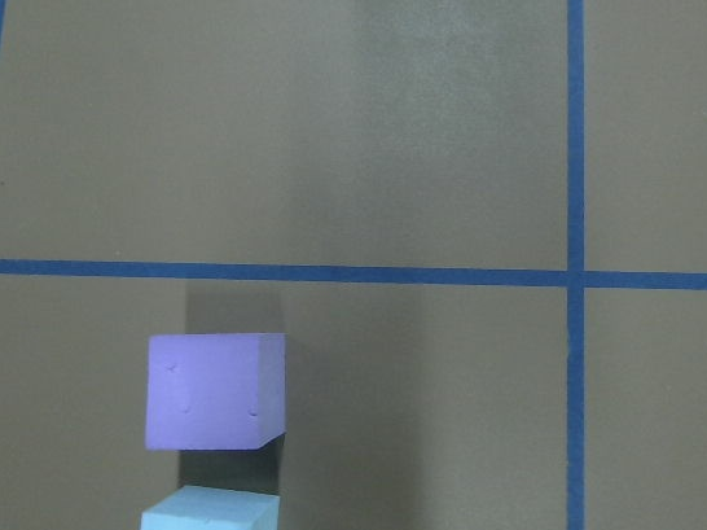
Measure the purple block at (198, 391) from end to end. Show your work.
True size ≈ 7.7 cm
Edge pixels: (148, 391), (284, 391)
Size in pixels = 284 - 148 = 136 px
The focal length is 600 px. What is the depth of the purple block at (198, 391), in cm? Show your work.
Distance from the camera = focal length * true size / size in pixels = 600 * 7.7 / 136 = 34.0 cm
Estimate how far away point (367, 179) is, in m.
0.39
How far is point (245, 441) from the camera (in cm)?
31.3
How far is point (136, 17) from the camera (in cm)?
41.6
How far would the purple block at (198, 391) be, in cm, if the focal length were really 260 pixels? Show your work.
Distance from the camera = focal length * true size / size in pixels = 260 * 7.7 / 136 = 14.7 cm
